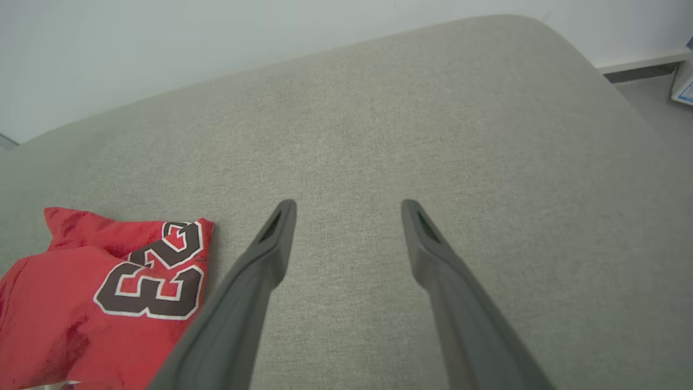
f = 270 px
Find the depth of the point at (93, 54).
The estimated depth of the point at (93, 54) from the camera is 22.6 in.
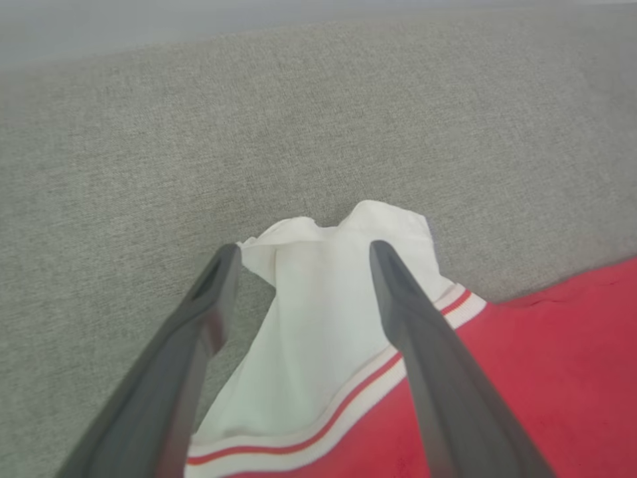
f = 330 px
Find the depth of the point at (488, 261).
The estimated depth of the point at (488, 261) from the camera is 8.0 in.
